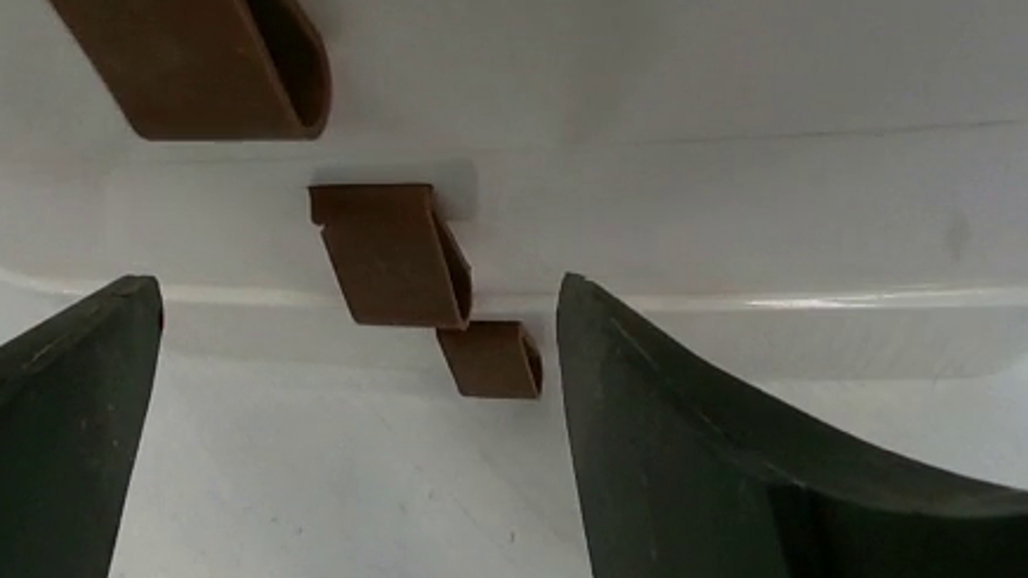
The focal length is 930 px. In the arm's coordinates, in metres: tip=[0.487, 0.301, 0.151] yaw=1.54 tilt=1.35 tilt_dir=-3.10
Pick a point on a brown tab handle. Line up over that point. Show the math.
Brown tab handle: at (175, 8)
Where the gripper would land: (355, 303)
Error right in the picture ≈ 0.007 m (measured parallel to the ground, though from here the point appears left of the landing spot)
Error up in the picture ≈ 0.003 m
Picture right, in the arm's axes = (cos(yaw), sin(yaw)) = (cos(1.54), sin(1.54)) = (0.031, 1.000)
Picture up, in the arm's axes = (-sin(yaw), cos(yaw)) = (-1.000, 0.031)
Move = error right × picture right + error up × picture up = 0.007 × (0.031, 1.000) + 0.003 × (-1.000, 0.031) = (-0.003, 0.007) m
Goal = tip + move = (0.487, 0.301) + (-0.003, 0.007) = (0.484, 0.308) m
Distance to move = √((-0.003)² + 0.007²) = 0.008 m
Lined up before moving (within 0.02 m)? 0.008 < 0.02, so yes
